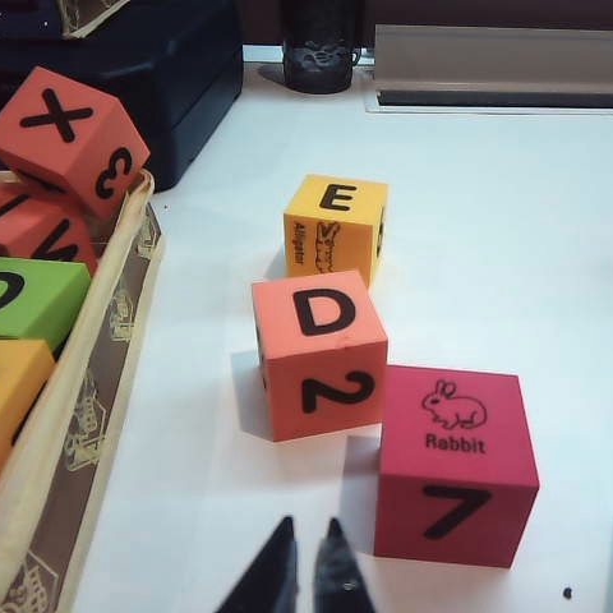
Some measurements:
After mirroring the image horizontally, which of the two has the smaller x coordinate, the E-topped yellow block @ 333,216 or the green block @ 4,296? The E-topped yellow block
Starting a slow downward pan at the top of the picture, which would a viewer see before the other: the green block @ 4,296 or the cube @ 459,482? The green block
Suppose the picture is rotated 360 degrees. Which side of the gripper would the green block @ 4,296 then be on, right or left? Left
Was the camera aimed too far right to have the cube @ 459,482 centred? No
If a robot correctly reported which side of the E-topped yellow block @ 333,216 the cube @ 459,482 is on, what did it report, right or left? Right
